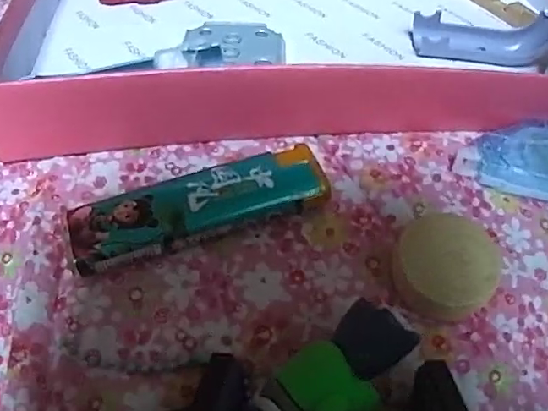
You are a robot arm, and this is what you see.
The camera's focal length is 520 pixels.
Prompt: Suppose a detector swapped the horizontal pixel positions of the teal lighter and the round cork disc, with x growing rightward. Would the x-value it gives the teal lighter be too small or too large?
Response: too large

Prompt: Which way, left or right, would the teal lighter travel in the picture if someone kicked it straight at the round cork disc?
Response: right

